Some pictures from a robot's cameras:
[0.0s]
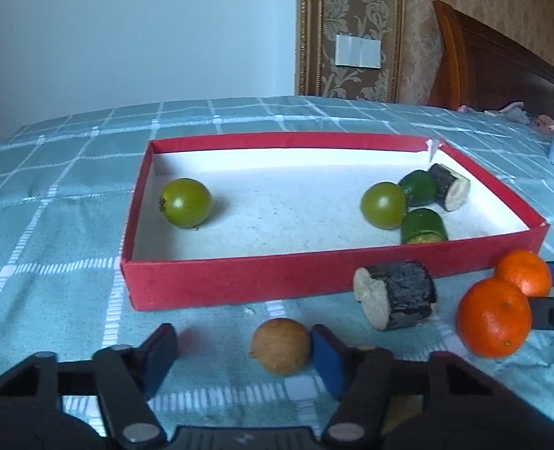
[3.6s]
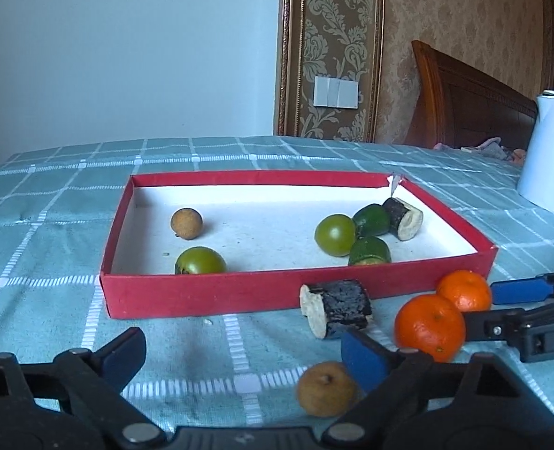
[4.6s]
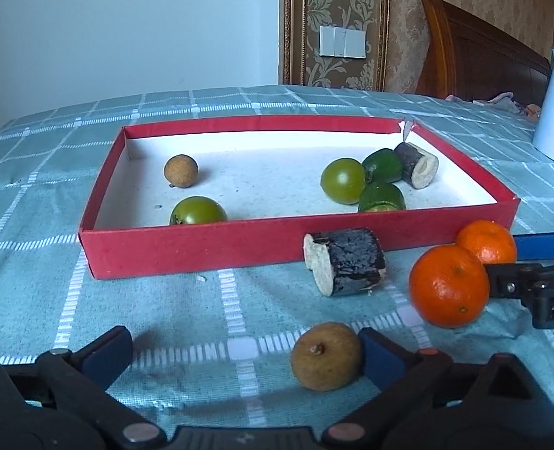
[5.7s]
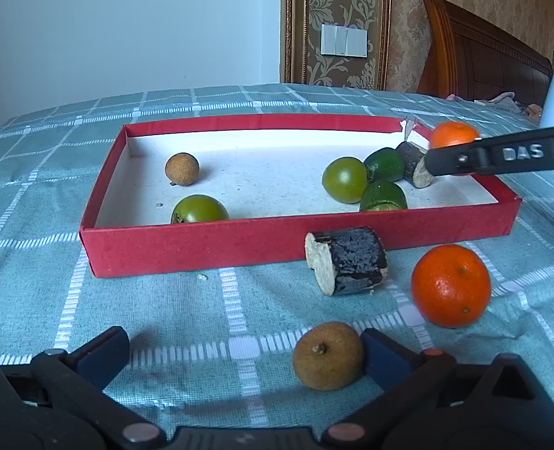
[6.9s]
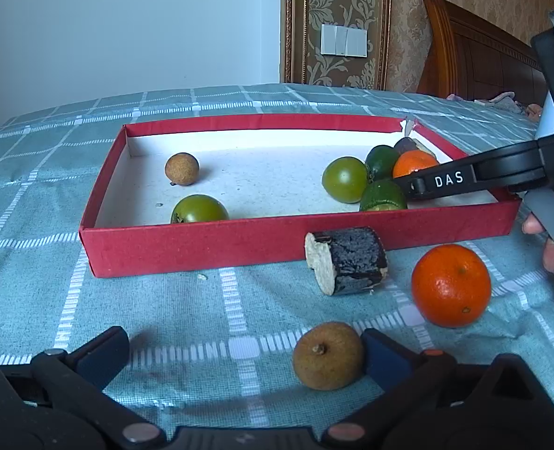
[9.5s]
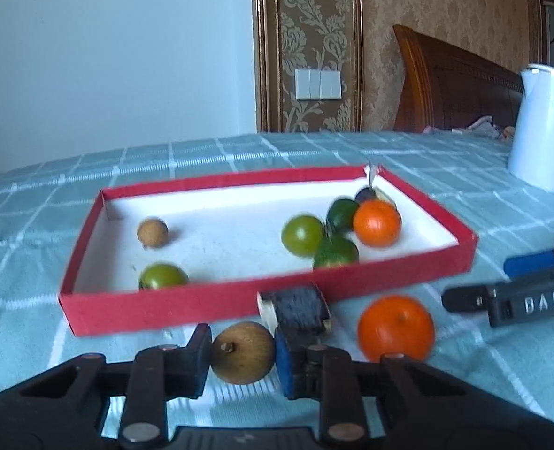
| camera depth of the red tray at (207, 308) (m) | 0.20 |
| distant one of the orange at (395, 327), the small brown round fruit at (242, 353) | orange |
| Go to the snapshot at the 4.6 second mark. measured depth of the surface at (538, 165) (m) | 0.44 |
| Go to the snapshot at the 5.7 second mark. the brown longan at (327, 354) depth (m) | 0.12 |
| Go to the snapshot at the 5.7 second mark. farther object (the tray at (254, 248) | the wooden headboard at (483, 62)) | wooden headboard |
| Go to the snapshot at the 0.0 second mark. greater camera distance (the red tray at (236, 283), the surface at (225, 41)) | surface at (225, 41) |
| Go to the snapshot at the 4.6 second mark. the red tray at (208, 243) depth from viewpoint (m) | 0.18 |
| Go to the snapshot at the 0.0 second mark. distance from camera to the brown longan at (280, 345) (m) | 0.14 |
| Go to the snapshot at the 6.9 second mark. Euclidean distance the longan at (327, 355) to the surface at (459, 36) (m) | 1.42 |
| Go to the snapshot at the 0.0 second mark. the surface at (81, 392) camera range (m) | 0.08 |
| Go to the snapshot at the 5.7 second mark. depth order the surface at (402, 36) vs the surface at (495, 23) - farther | surface at (495, 23) |
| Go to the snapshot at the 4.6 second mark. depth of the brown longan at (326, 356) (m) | 0.12 |
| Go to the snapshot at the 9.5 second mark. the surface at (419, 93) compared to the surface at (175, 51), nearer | surface at (175, 51) |
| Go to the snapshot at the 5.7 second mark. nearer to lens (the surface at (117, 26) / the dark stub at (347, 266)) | dark stub at (347, 266) |
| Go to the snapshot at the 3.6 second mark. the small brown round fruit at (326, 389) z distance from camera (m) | 0.14 |
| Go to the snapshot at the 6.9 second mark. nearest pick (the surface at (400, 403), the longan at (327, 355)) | surface at (400, 403) |
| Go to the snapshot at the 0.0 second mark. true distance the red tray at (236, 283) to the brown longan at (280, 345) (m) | 0.04 |
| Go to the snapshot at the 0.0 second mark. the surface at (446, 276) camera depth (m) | 0.21 |
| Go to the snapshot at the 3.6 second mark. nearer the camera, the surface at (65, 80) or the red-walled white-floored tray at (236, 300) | red-walled white-floored tray at (236, 300) |
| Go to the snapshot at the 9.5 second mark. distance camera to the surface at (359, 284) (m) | 0.23 |
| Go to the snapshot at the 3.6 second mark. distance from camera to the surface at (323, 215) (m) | 0.36 |
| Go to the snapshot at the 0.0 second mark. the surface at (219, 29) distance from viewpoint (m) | 0.77 |
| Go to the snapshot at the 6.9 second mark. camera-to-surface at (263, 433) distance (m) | 0.06 |
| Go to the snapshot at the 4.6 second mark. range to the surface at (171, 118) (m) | 0.45 |
